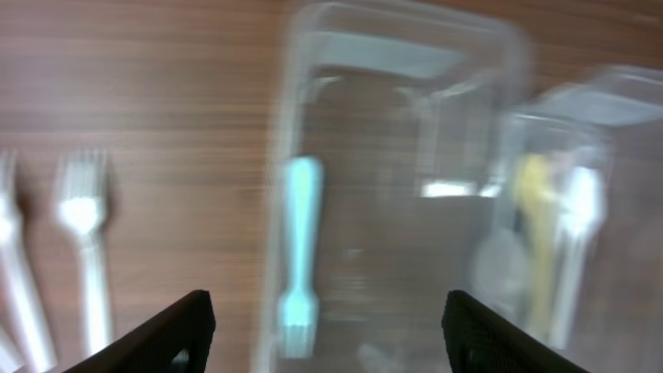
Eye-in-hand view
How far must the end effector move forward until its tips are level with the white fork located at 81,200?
15.0 centimetres

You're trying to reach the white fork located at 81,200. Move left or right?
left

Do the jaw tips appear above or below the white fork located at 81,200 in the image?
below

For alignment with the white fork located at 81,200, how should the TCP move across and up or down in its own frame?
18.9 centimetres left / 4.7 centimetres down

